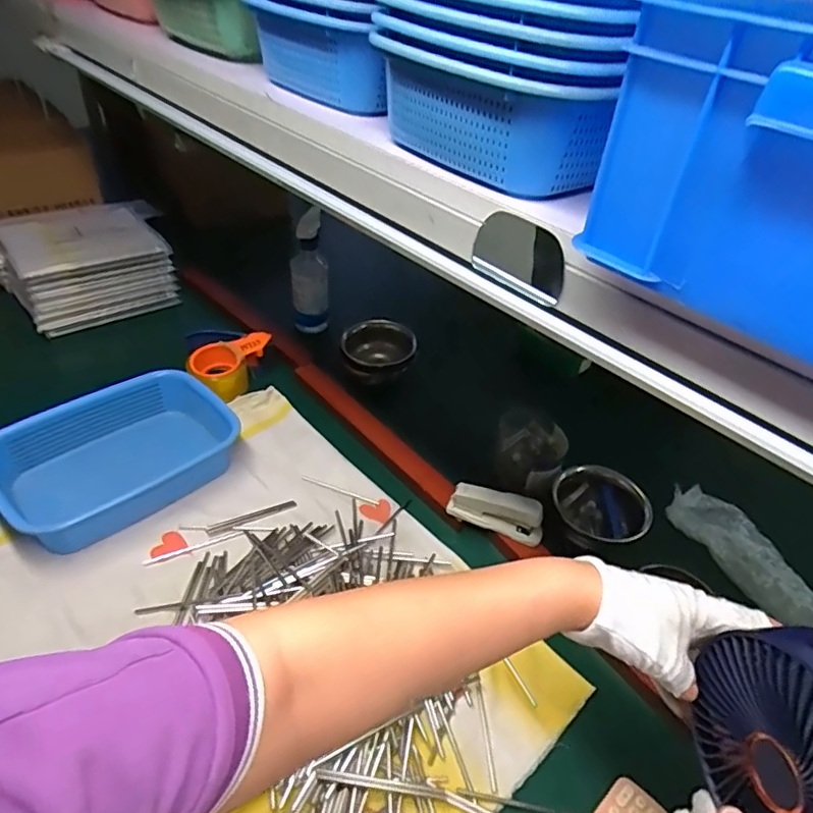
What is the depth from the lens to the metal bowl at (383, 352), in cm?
98.6
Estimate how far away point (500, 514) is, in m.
0.743
